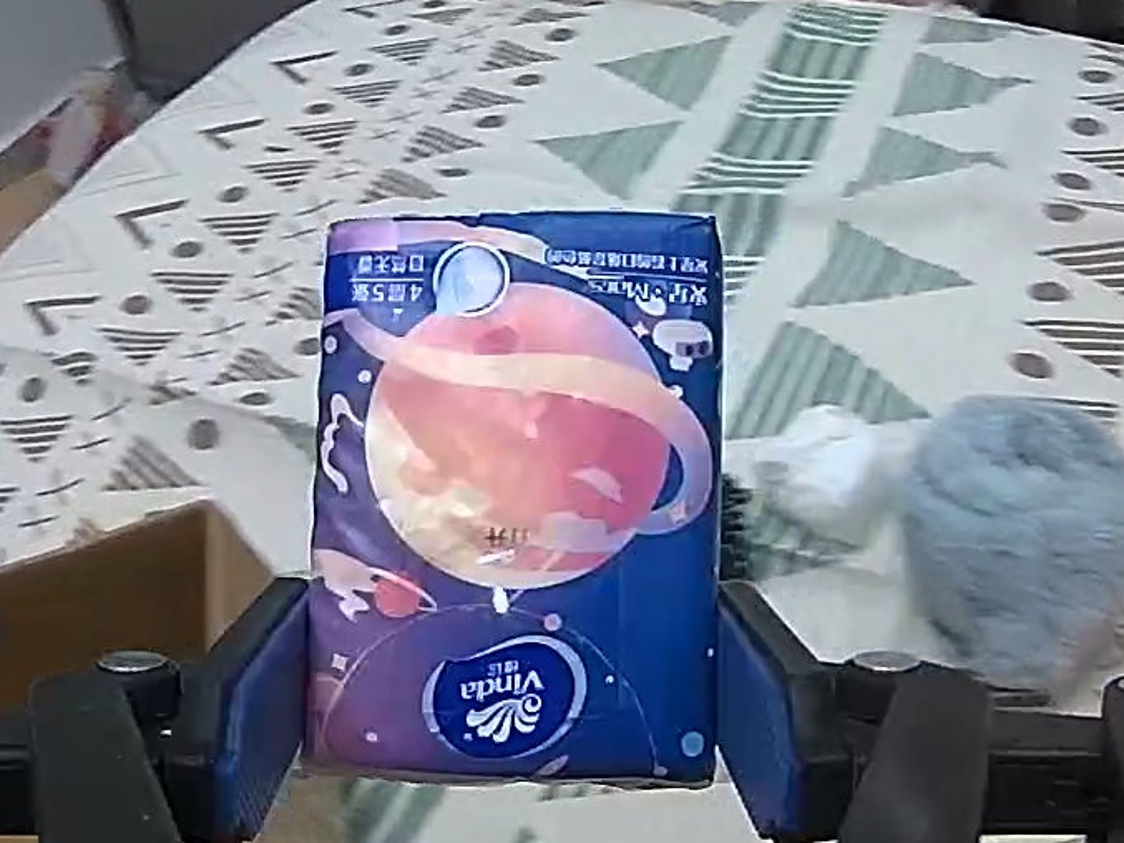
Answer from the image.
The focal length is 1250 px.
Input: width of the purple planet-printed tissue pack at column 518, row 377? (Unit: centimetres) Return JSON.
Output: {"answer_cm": 4}
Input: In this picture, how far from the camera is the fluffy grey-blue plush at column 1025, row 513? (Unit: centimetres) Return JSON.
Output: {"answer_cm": 33}
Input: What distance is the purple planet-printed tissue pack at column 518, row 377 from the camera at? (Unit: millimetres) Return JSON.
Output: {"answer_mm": 136}
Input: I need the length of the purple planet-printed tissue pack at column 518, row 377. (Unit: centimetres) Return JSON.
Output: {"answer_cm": 6}
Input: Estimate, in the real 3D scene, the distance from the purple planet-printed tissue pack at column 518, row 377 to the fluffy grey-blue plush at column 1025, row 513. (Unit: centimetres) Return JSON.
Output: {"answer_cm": 25}
